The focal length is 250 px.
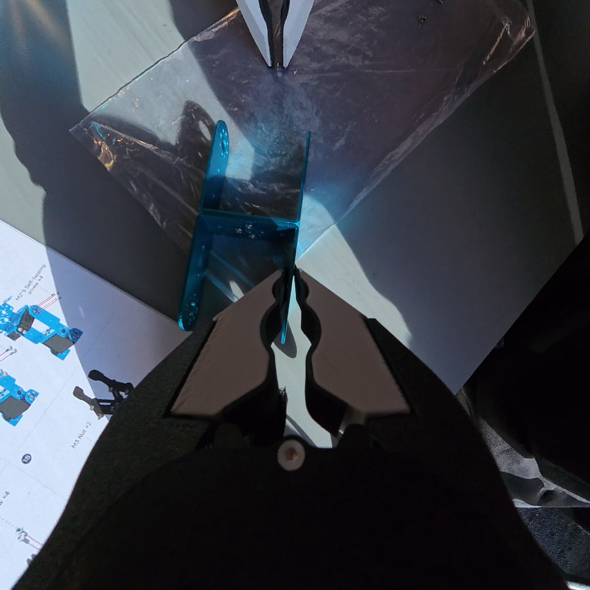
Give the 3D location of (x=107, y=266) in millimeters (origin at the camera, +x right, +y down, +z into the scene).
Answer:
(-118, -18, 156)

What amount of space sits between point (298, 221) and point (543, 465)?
11.68 inches

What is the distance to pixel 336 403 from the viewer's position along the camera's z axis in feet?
0.221

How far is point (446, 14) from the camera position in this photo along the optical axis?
19.1 cm

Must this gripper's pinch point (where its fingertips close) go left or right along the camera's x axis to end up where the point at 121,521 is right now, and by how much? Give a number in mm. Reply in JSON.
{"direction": "left", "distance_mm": 30}

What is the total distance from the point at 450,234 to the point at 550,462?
20.8 cm

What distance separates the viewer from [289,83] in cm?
18.0

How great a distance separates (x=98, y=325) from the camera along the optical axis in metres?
0.150

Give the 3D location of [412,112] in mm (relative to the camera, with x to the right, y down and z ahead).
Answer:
(84, -131, 177)

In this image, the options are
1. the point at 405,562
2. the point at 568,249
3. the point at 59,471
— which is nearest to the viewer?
the point at 405,562

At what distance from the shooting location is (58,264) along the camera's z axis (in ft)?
0.510

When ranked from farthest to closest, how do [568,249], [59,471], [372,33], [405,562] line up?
1. [372,33]
2. [568,249]
3. [59,471]
4. [405,562]

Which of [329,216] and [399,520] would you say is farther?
[329,216]

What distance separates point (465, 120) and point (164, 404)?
9.66 inches

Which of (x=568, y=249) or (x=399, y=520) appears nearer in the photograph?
(x=399, y=520)

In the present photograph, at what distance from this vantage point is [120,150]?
0.556 feet

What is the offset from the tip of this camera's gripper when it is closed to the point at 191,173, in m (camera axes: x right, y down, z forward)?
(-0.070, -0.068, 0.015)

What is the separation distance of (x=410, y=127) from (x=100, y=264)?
22.8 cm

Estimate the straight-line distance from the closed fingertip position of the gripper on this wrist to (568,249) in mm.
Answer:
179

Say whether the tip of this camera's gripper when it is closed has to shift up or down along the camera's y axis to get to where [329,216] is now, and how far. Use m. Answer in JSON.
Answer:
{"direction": "up", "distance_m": 0.038}

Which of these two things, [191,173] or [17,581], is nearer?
[17,581]

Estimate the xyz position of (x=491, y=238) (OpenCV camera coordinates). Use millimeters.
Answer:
(129, -37, 162)

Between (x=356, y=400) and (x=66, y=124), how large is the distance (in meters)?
0.252

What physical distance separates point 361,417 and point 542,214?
19.9cm

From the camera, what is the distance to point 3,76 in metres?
0.177

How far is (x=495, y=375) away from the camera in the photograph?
9.26 inches

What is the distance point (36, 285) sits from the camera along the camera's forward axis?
15.3 centimetres
